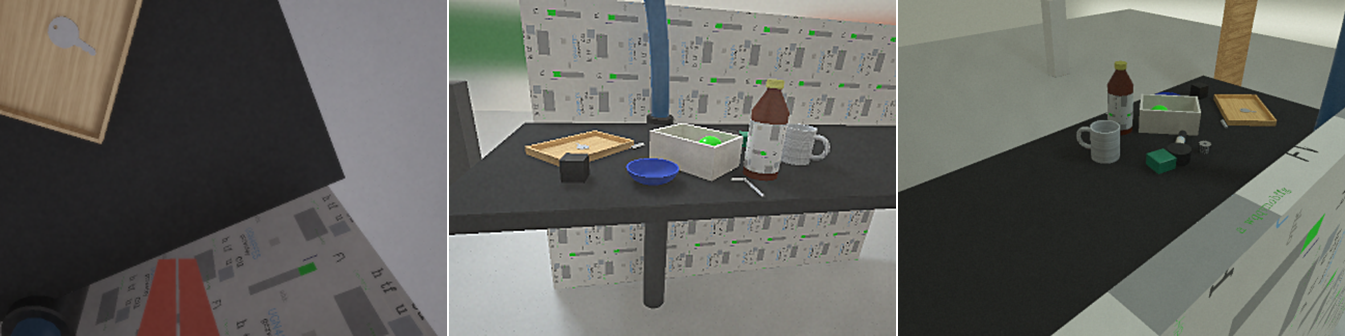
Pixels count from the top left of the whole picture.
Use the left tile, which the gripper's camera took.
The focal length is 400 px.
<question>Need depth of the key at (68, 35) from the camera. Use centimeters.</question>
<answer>35 cm</answer>
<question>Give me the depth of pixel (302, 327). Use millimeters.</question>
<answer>497 mm</answer>
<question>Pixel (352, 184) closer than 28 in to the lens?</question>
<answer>No</answer>
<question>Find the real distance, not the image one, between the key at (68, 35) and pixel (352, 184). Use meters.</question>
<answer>1.17 m</answer>
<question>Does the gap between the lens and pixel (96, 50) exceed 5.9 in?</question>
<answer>Yes</answer>
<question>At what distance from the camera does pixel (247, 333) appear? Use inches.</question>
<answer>20 in</answer>
